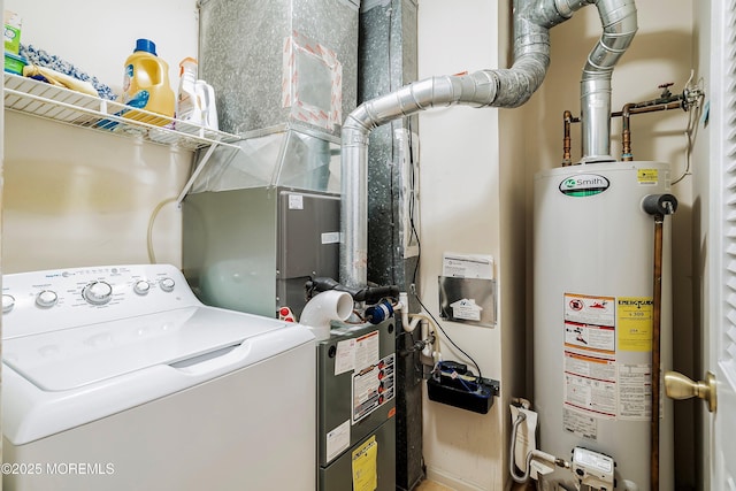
The distance from the camera to the cleaning supply bottle at pixel 147,85 is 1.3 m.
The range from the camera to the spot at pixel 579,350 is 1.5 m.
Judging by eye, the hvac unit panel at pixel 231,248 is 1.4 m from the camera.
